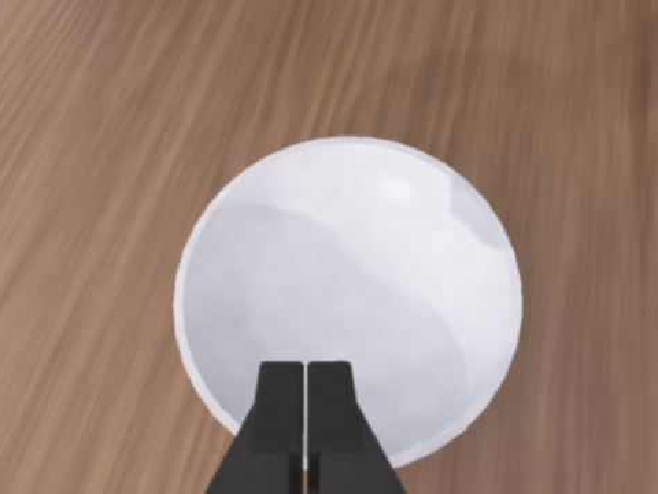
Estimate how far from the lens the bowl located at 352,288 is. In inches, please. 6.1 in
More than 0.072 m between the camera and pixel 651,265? yep
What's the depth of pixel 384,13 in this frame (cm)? 21.0 cm
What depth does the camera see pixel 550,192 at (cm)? 16.6 cm
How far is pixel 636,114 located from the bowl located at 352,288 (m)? 0.135 m
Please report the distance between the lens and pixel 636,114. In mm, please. 175 mm
